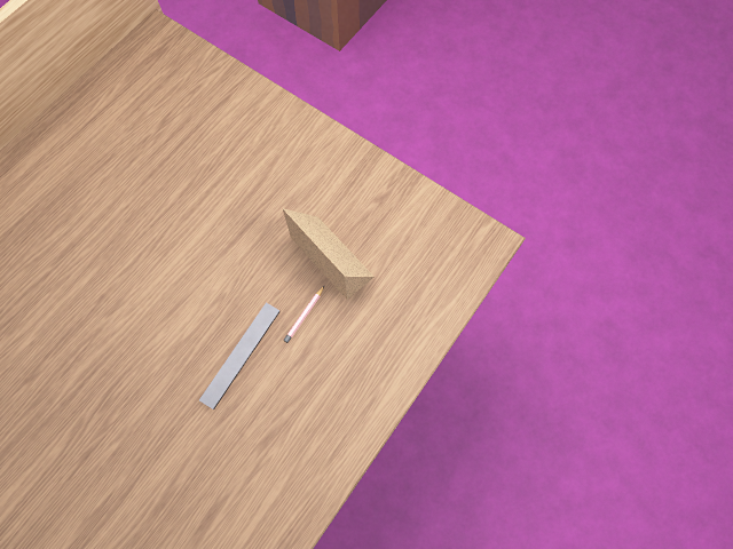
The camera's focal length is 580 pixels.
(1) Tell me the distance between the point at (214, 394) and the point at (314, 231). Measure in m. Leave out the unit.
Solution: 0.262
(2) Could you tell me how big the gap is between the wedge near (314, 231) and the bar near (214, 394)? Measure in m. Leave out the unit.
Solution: 0.085
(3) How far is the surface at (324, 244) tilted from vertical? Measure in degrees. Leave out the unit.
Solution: 29
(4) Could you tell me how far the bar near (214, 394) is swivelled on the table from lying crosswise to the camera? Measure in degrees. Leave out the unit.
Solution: 59
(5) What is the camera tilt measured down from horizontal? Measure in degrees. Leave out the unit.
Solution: 70
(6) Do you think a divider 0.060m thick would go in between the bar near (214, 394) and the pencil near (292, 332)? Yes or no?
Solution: No.
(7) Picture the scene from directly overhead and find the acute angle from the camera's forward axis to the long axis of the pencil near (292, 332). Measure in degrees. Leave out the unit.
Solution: 32
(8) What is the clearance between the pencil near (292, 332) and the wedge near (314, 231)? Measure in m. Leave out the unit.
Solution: 0.011
